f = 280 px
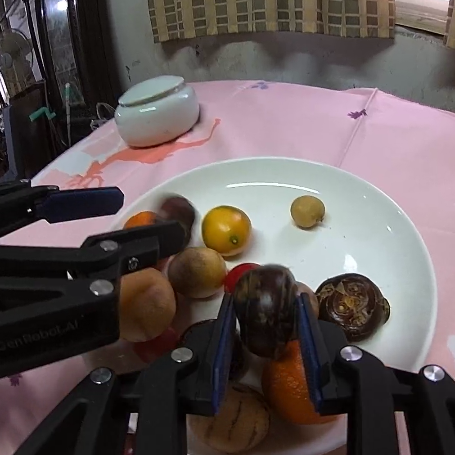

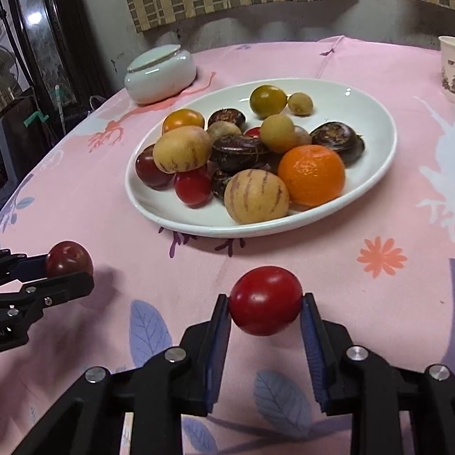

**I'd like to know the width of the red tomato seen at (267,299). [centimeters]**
Approx. 3.0 cm.

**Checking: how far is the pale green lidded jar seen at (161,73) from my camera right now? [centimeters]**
Approx. 39.0 cm.

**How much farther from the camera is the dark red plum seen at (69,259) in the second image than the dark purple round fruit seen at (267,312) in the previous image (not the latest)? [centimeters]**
5.6 cm.

